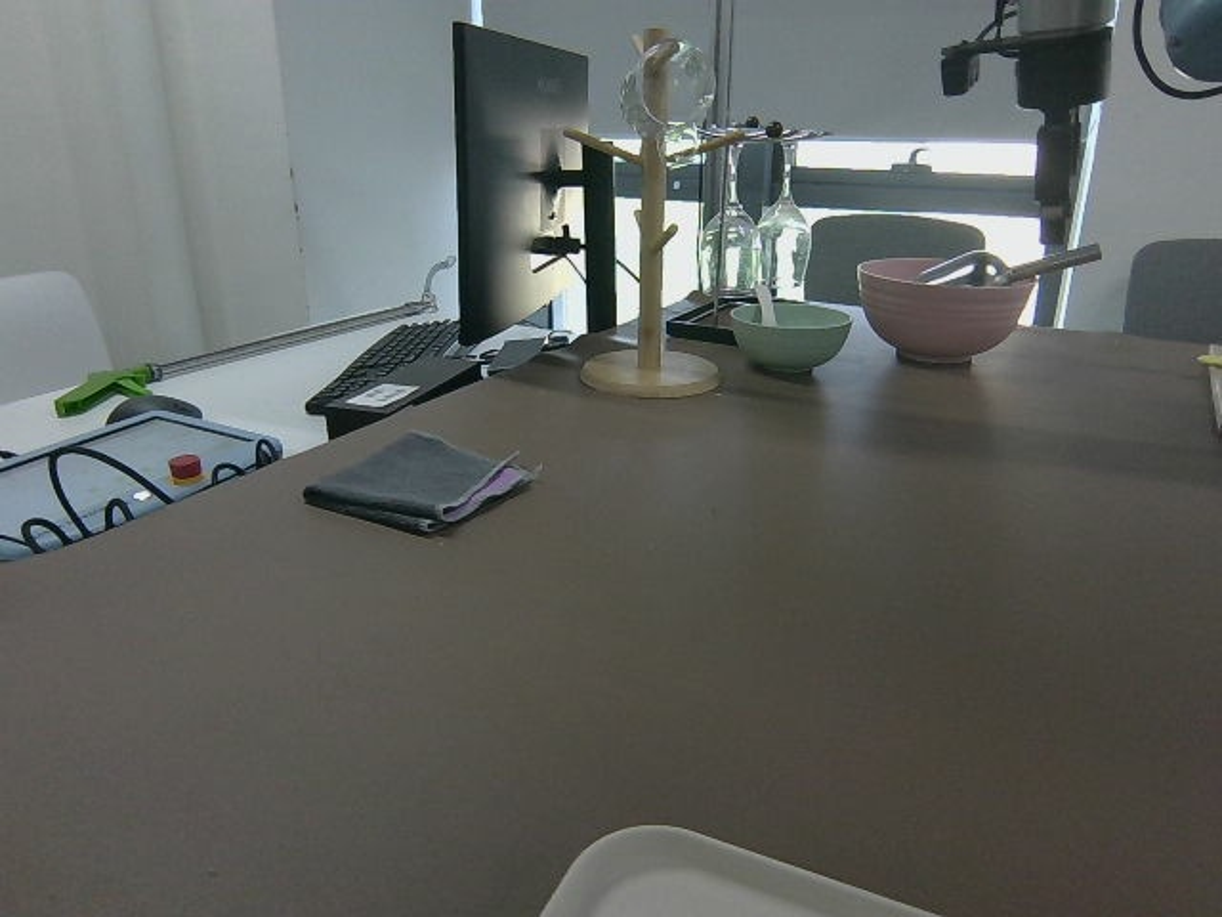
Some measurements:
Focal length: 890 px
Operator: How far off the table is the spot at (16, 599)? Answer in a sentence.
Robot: The spot at (16, 599) is 0.0 in above the table.
